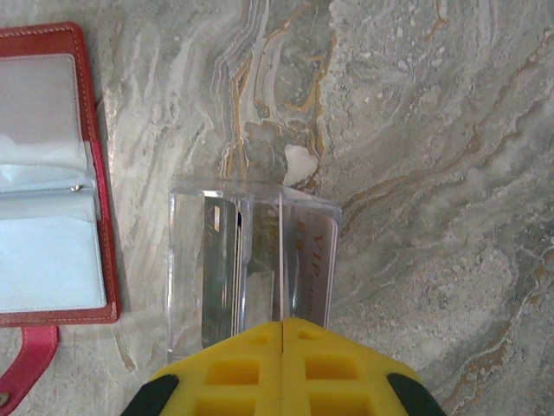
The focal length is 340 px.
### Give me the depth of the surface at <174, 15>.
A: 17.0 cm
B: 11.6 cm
A

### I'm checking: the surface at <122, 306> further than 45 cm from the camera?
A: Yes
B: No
B

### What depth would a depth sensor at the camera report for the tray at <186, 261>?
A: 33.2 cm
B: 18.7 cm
B

